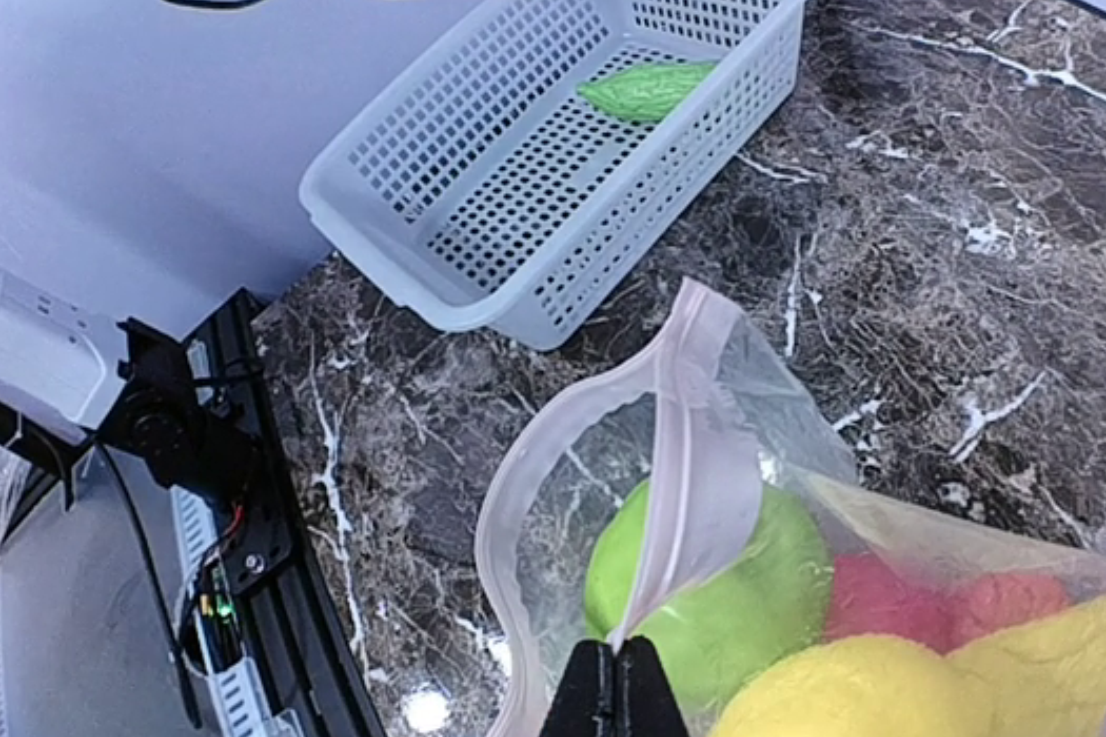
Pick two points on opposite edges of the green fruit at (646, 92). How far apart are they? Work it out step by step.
Real span ≈ 4.3 cm
Endpoints: (646, 64), (646, 121)
Span in pixels = 121 - 64 = 57 px
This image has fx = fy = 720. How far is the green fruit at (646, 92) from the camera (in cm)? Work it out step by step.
Distance = focal length · real span / span in pixels = 720 · 4.3 / 57 = 54.3 cm
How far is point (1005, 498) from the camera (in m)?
0.309
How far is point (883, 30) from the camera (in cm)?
52.0
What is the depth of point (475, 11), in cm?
55.5
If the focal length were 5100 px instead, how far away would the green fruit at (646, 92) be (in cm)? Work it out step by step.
Distance = focal length · real span / span in pixels = 5100 · 4.3 / 57 = 384.7 cm
